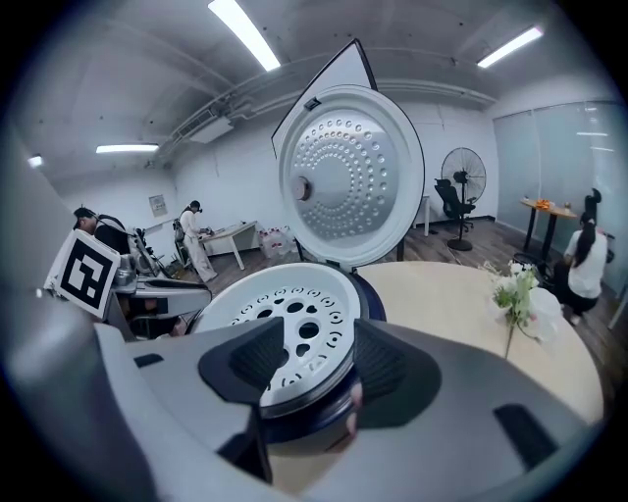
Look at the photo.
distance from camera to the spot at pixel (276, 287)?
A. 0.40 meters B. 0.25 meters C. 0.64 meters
B.
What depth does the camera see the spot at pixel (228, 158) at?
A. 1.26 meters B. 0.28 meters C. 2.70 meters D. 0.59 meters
C.
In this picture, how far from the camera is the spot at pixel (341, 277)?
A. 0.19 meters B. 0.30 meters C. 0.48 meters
A.
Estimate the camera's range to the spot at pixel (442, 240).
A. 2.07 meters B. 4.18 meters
A.
